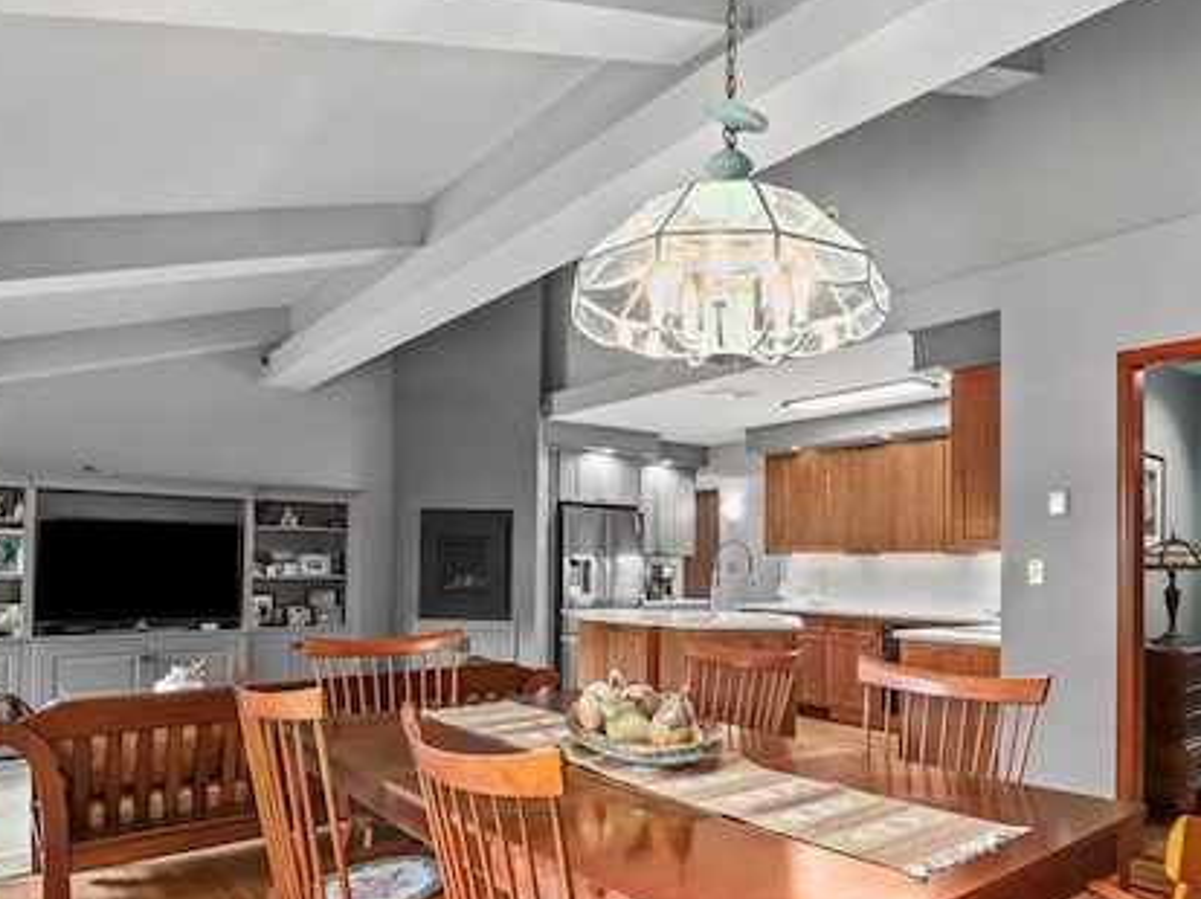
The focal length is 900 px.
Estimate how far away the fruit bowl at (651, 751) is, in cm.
215.8
